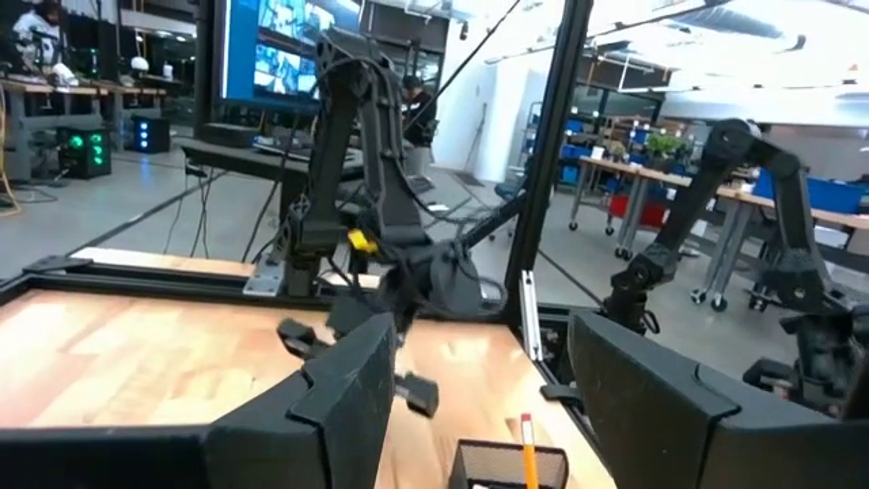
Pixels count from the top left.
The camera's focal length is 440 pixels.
The Euclidean distance from the gripper fingertips to the pencil is 22.7 cm.
